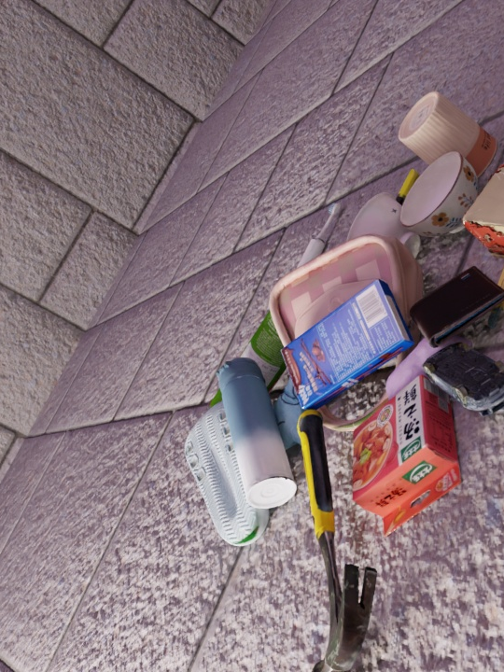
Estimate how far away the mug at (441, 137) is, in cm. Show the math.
Endpoints: (409, 110), (484, 171)
True size: about 12.9 cm
Size in pixels = sqrt((484 - 409)^2 + (171 - 110)^2) = 97 px
Focal length: about 860 px
Depth = focal length * true size / size in pixels = 860 * 12.9 / 97 = 114.4 cm
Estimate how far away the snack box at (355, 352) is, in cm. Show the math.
Endpoints: (291, 380), (398, 307)
True size: about 15.1 cm
Size in pixels = sqrt((398 - 291)^2 + (380 - 307)^2) = 130 px
Depth = focal length * true size / size in pixels = 860 * 15.1 / 130 = 99.9 cm
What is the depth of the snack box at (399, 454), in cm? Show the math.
Endpoints: (352, 494), (454, 418)
True size: about 12.9 cm
Size in pixels = sqrt((454 - 352)^2 + (494 - 418)^2) = 127 px
Depth = focal length * true size / size in pixels = 860 * 12.9 / 127 = 87.4 cm
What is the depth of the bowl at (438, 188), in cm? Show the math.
Endpoints: (446, 153), (446, 234)
True size: about 10.3 cm
Size in pixels = 234 - 153 = 81 px
Depth = focal length * true size / size in pixels = 860 * 10.3 / 81 = 109.4 cm
